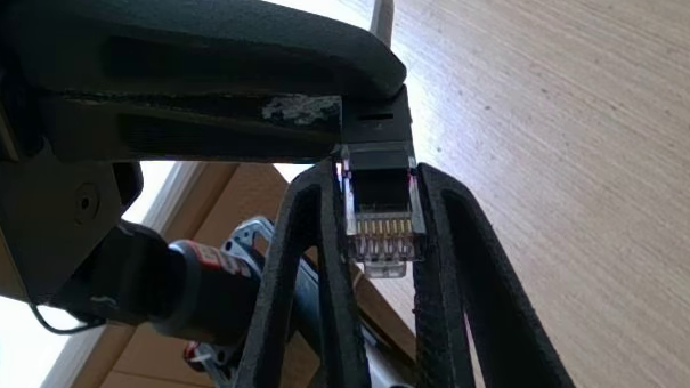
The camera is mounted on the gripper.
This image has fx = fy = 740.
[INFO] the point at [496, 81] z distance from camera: 18.4 in
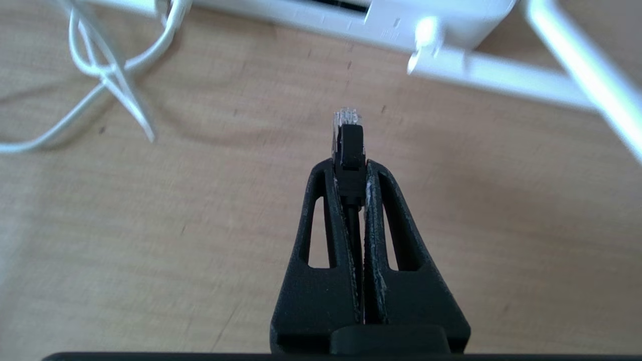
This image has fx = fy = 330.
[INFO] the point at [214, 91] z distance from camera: 6.1 in
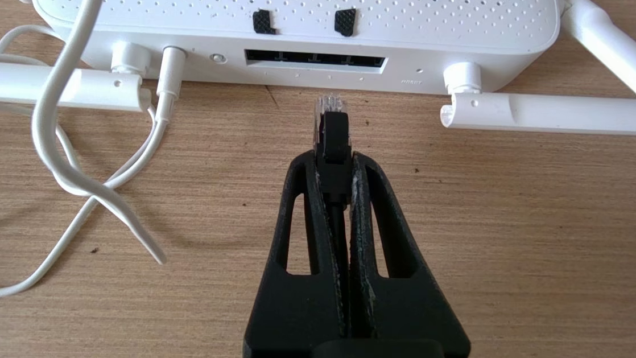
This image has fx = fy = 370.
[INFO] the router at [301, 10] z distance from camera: 5.4 in
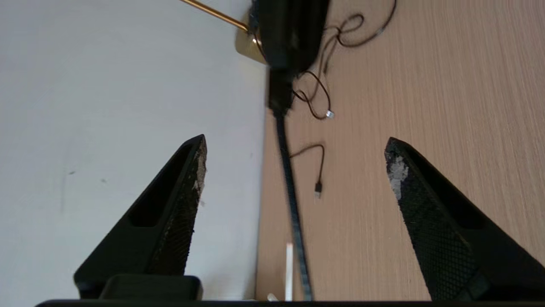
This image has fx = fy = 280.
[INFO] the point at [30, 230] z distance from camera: 16.3 in
